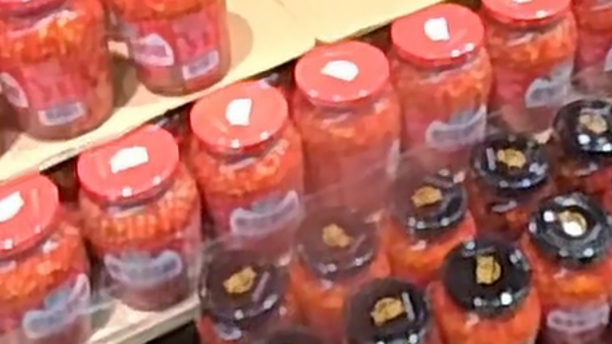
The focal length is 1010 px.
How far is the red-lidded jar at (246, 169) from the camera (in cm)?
73.5
